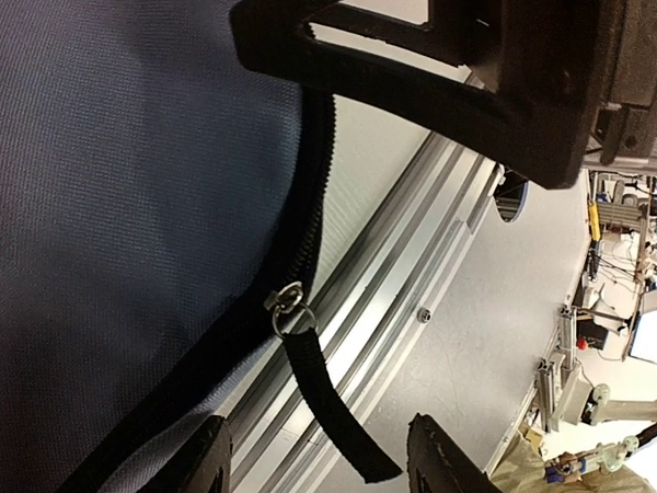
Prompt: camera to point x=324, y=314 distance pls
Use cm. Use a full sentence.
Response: In this image, the depth of point x=324, y=314 is roughly 21 cm.

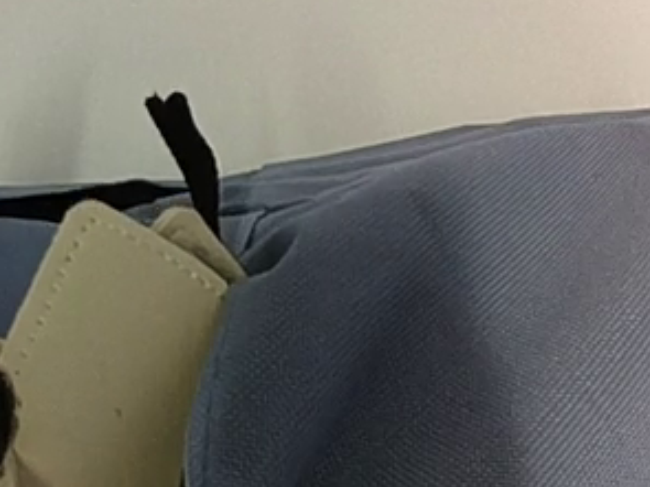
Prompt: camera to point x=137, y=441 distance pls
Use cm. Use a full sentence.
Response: In this image, the depth of point x=137, y=441 is roughly 12 cm.

